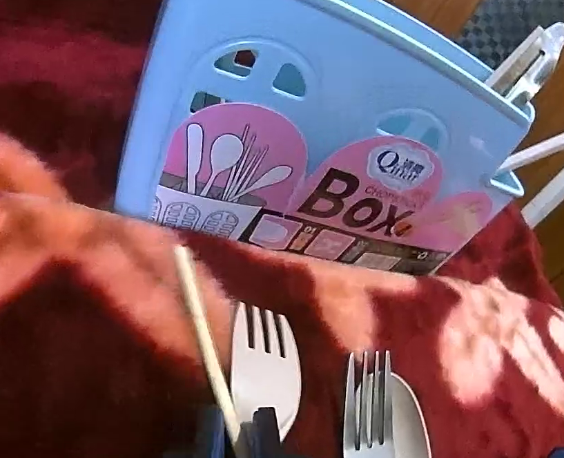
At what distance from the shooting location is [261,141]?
14.8 cm

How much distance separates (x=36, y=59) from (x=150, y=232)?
149 mm

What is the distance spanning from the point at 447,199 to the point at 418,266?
0.058 m

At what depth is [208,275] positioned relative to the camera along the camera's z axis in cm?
16.0

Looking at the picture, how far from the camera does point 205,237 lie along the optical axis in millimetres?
174

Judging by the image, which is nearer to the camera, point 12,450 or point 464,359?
point 12,450

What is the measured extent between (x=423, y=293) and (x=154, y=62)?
0.558 ft

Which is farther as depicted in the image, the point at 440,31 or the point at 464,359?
the point at 440,31

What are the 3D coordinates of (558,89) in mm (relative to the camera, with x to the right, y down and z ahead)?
(927, -511, 1165)

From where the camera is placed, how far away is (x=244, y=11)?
11.5 cm

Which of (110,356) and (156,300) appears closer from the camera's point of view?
(110,356)

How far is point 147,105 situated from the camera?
0.140 m

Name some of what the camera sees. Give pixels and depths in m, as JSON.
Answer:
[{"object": "white plastic fork", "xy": [267, 367], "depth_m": 0.137}, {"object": "white spoon", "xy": [411, 457], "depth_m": 0.134}, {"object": "metal fork", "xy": [367, 423], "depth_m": 0.138}, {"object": "wooden chopstick", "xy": [203, 340], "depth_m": 0.136}, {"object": "light blue utensil box", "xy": [321, 112], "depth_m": 0.143}]

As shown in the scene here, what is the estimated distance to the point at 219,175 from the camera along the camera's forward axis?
0.157 metres

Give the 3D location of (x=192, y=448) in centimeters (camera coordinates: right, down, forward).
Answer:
(-2.1, 5.2, 9.0)

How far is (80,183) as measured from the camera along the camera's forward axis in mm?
184

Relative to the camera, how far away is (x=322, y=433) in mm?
135

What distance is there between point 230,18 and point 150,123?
0.049 m
